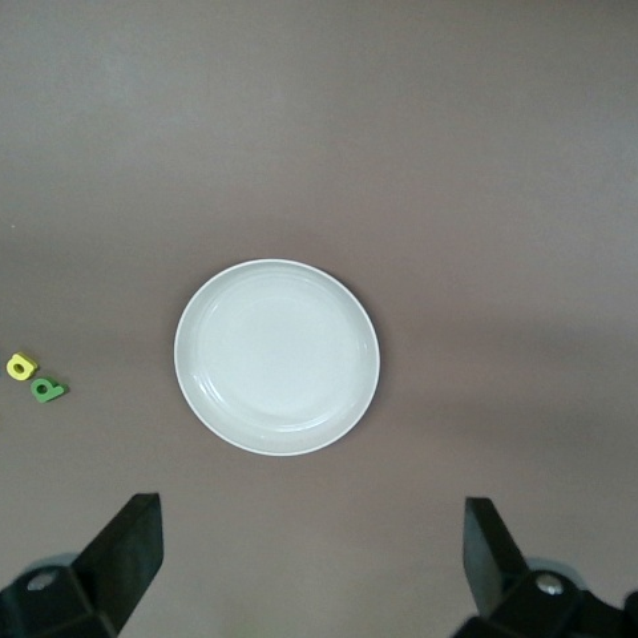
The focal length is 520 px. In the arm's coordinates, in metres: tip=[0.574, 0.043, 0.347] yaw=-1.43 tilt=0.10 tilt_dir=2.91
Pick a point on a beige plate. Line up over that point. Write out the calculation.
Beige plate: at (275, 358)
Where the gripper would land: (349, 310)
Offset right in the picture ≈ -0.075 m
Offset up in the picture ≈ -0.052 m
Picture right, in the arm's axes = (cos(yaw), sin(yaw)) = (cos(-1.43), sin(-1.43)) = (0.140, -0.990)
Picture up, in the arm's axes = (-sin(yaw), cos(yaw)) = (0.990, 0.140)
Move = offset right × picture right + offset up × picture up = -0.075 × (0.140, -0.990) + (-0.052) × (0.990, 0.140) = (-0.062, 0.067) m
New position = tip + move = (0.574, 0.043) + (-0.062, 0.067) = (0.512, 0.110) m
Distance to move = √((-0.062)² + 0.067²) = 0.091 m
Already lined up (within 0.02 m)? 0.091 ≥ 0.02, so no
